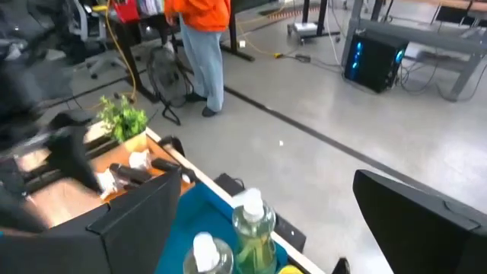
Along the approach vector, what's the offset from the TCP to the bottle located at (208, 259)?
0.113 m
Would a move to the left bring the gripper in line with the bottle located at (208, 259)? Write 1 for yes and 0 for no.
1
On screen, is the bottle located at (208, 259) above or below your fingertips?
below
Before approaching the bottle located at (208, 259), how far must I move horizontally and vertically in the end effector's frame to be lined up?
0.056 m to the left, then 0.170 m down
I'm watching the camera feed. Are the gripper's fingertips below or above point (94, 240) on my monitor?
above
